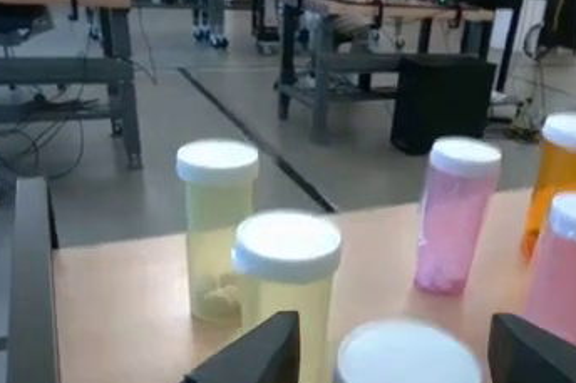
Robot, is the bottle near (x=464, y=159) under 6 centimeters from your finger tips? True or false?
False
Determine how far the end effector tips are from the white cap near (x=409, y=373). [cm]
1.1 centimeters
